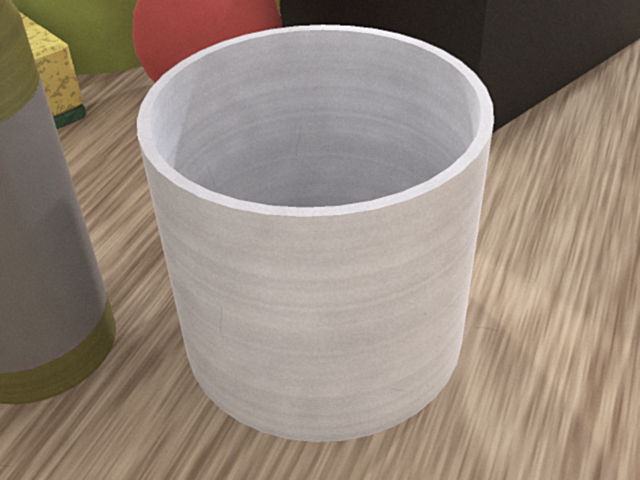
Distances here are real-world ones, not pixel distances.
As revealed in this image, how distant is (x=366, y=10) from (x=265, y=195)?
114 millimetres

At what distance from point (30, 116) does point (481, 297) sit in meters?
0.153

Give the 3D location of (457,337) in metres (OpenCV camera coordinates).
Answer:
(0.040, 0.029, 0.221)

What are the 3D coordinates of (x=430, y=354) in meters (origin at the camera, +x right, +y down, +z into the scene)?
(0.030, 0.031, 0.207)

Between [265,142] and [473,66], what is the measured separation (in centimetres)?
9.9

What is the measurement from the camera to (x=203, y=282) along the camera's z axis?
0.613ft

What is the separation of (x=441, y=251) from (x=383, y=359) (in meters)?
0.034

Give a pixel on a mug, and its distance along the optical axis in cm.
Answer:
(319, 278), 17.2 cm

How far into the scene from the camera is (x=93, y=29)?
0.364 meters

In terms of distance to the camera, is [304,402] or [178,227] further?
[304,402]

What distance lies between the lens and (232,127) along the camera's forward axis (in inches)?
9.30

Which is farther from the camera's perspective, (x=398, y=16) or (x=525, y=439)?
(x=398, y=16)

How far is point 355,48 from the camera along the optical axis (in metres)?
0.227

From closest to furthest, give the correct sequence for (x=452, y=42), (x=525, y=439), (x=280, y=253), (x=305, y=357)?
(x=280, y=253) < (x=305, y=357) < (x=525, y=439) < (x=452, y=42)

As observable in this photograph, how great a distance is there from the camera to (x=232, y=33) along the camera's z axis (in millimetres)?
313

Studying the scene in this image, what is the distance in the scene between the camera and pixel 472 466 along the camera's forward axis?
0.207 m

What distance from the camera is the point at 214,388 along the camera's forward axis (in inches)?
8.64

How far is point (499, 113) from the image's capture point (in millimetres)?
324
